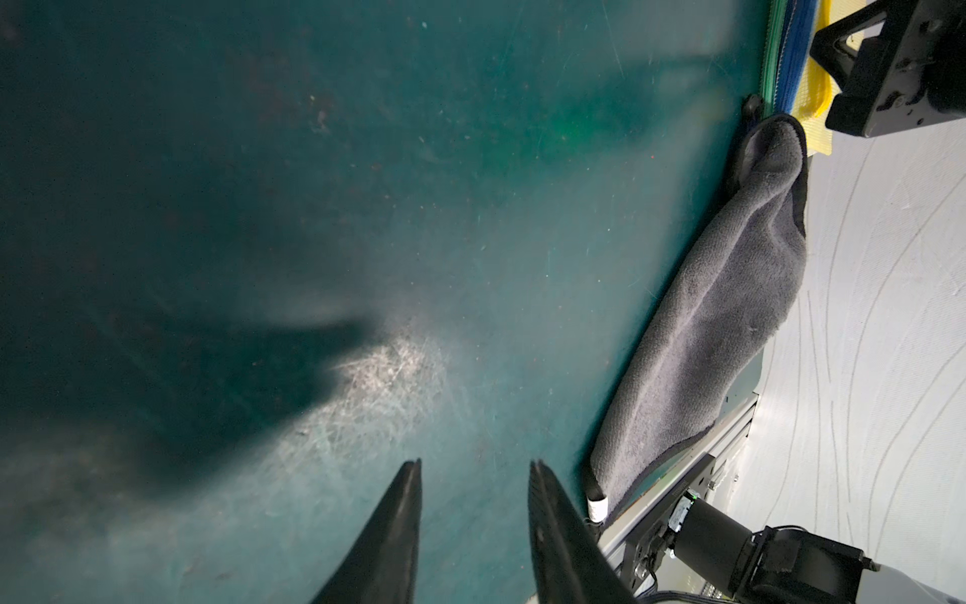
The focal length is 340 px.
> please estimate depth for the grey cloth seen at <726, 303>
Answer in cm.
About 27 cm.
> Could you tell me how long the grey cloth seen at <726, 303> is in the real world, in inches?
It's 11 in long.
